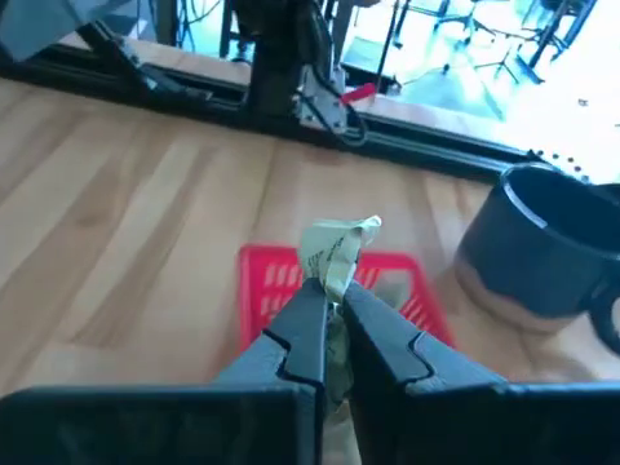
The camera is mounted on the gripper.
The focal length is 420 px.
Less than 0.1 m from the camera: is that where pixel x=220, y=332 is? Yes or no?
No.
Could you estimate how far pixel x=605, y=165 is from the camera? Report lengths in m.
2.639 m.
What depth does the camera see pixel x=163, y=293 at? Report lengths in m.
0.273 m.
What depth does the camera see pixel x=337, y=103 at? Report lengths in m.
0.441 m.
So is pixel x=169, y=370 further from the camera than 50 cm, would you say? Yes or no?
No.
